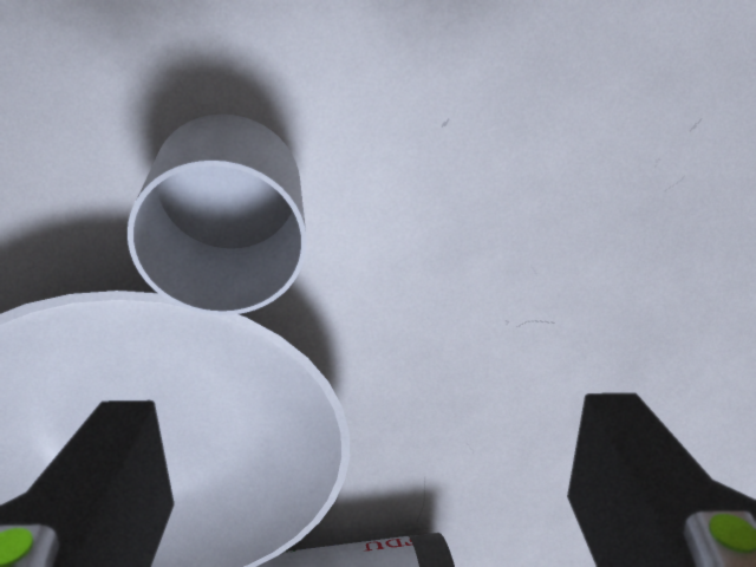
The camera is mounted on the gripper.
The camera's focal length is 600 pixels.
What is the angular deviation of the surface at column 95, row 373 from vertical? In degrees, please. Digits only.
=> 90
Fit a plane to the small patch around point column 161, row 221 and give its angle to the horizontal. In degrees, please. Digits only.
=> 90
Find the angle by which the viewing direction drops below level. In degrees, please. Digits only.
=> 57
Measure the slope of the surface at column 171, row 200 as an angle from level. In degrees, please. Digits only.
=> 0
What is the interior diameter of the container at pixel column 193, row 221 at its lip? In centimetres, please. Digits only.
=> 4.2
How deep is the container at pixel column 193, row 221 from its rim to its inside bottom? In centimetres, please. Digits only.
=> 3.6
